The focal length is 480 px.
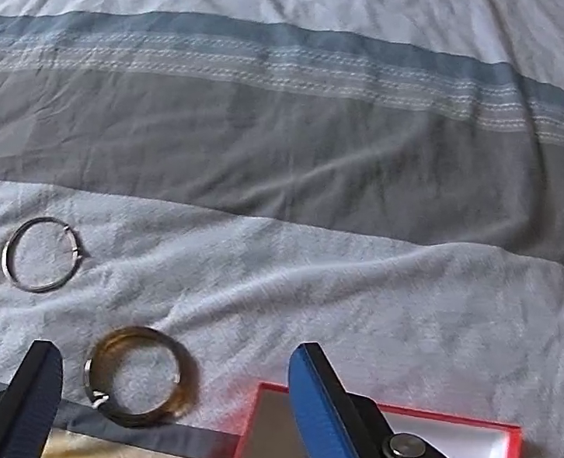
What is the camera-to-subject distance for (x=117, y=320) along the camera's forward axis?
0.346m

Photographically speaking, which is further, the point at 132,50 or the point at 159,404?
the point at 132,50

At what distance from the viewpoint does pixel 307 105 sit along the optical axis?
0.469m

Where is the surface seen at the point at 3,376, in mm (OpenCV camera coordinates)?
(-206, 114, 306)

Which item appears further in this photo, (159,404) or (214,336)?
(214,336)

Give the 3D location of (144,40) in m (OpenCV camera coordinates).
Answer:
(-0.149, -0.216, 0.498)

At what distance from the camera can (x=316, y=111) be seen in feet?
1.528

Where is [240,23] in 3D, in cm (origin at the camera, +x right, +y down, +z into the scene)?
(-4.1, -24.0, 52.6)

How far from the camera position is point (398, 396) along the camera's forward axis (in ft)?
1.125

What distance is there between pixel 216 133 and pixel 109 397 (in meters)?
0.254

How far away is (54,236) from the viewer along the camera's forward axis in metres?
0.372

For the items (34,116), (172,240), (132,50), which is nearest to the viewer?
(172,240)

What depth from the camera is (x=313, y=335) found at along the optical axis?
360 millimetres

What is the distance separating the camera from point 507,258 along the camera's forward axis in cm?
39.3

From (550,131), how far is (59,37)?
59.0 cm

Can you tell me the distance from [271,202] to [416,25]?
33.3 centimetres

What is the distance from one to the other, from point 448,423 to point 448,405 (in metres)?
0.019

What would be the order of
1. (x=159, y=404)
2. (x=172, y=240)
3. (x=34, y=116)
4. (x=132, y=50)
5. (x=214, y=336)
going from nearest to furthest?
(x=159, y=404)
(x=214, y=336)
(x=172, y=240)
(x=34, y=116)
(x=132, y=50)

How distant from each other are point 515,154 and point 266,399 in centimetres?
34.9

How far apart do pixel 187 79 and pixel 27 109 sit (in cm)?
17.1

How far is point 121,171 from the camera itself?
407 mm

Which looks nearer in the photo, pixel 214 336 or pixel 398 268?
pixel 214 336

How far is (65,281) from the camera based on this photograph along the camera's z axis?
0.354 metres
